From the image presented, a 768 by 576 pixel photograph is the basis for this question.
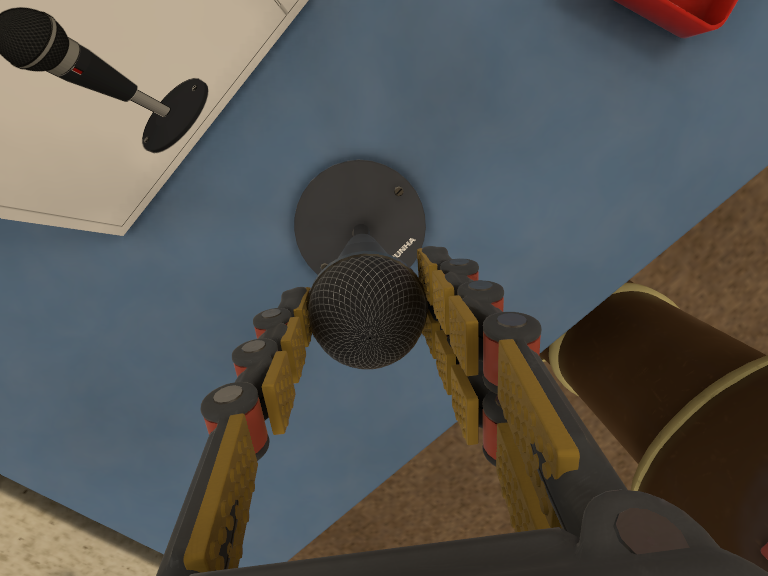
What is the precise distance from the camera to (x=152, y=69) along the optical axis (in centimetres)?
23.3

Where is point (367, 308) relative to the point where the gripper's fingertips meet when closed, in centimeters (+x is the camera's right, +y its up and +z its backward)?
(0.1, 0.4, 2.0)

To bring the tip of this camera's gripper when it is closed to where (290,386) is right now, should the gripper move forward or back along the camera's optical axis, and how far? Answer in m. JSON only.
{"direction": "back", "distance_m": 0.039}

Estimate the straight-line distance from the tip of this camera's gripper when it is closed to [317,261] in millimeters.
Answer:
173

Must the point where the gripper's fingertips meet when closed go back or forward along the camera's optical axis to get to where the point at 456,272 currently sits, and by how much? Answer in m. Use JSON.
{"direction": "back", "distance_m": 0.022}

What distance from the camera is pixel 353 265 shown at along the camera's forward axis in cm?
15.7

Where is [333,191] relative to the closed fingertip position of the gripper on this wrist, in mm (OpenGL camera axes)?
(-33, 88, -140)

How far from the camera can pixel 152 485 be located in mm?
417

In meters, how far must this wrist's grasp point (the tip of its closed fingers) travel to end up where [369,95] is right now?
0.204

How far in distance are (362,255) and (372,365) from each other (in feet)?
0.150

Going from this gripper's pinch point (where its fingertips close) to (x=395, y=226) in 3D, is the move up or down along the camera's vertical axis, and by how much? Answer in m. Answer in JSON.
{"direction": "up", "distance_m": 0.062}

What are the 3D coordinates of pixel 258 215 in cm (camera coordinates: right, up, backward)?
(-10.4, 6.0, -32.3)

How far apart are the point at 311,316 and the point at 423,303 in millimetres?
47

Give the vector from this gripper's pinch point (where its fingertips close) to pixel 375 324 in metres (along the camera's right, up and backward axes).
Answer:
(0.004, -0.002, 0.019)

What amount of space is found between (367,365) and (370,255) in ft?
0.149

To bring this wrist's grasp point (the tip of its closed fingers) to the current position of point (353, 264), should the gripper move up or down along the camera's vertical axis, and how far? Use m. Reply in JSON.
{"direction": "up", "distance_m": 0.022}

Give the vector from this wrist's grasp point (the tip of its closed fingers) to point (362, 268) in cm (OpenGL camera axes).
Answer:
(-0.2, 2.0, 1.3)

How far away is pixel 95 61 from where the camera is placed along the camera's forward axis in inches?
8.26

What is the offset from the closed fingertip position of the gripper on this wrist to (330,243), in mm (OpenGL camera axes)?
(-37, 49, -152)

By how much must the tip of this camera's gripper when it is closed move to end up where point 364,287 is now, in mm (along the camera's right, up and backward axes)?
(-1, 12, 18)
